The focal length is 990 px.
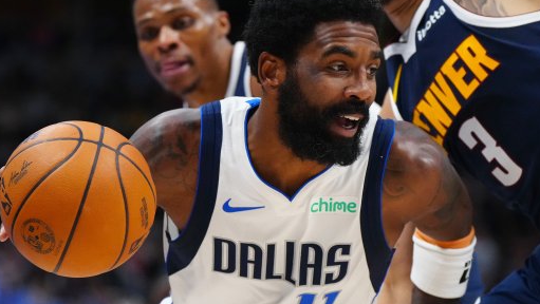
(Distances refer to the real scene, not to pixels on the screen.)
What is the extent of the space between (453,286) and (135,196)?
3.93ft

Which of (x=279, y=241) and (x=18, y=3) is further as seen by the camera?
(x=18, y=3)

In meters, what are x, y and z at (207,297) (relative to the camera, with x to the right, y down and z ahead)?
(-0.20, 0.46, 3.11)

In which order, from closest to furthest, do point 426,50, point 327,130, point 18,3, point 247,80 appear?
point 327,130 → point 426,50 → point 247,80 → point 18,3

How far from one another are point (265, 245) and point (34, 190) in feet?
2.47

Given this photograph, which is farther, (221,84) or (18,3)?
(18,3)

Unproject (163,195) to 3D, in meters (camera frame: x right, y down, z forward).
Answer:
(-0.32, 0.13, 2.99)

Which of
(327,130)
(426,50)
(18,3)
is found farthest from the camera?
(18,3)

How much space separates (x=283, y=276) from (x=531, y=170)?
871 mm

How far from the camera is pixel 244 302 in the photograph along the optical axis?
3.08m

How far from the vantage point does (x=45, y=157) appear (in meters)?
2.68

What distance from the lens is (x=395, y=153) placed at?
9.96 feet

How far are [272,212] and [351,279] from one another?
0.34 m

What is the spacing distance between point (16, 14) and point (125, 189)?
54.2ft

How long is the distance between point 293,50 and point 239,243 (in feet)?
2.00

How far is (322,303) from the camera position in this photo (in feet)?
10.1

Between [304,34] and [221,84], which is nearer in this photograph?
[304,34]

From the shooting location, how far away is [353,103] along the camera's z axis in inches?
113

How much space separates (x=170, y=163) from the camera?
116 inches

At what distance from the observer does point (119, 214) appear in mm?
2647

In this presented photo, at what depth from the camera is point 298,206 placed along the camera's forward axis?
9.89 feet

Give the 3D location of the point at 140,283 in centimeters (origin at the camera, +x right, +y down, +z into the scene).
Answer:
(-177, 179, 1336)

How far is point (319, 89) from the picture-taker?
2.91 m
